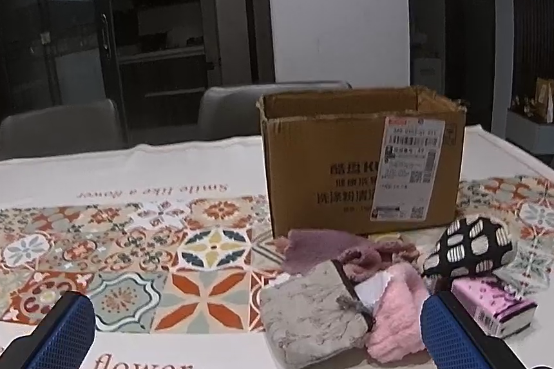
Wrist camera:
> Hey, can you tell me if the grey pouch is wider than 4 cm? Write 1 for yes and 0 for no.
1
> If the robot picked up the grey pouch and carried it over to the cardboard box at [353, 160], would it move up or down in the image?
up
